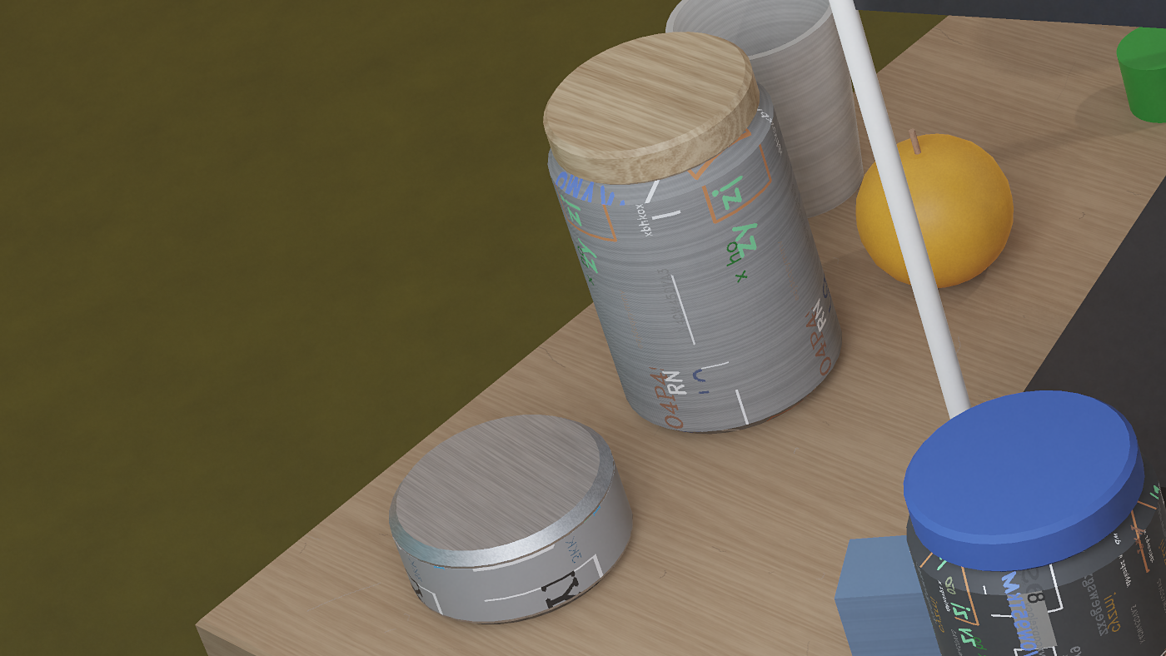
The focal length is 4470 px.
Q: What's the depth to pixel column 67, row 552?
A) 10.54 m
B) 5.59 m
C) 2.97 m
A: C
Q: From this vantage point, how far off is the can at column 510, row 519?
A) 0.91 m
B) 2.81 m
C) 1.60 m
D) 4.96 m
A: C
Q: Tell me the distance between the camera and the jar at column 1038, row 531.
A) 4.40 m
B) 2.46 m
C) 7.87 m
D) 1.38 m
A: D
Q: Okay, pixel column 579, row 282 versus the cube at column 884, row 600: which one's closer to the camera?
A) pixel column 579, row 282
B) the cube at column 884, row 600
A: B
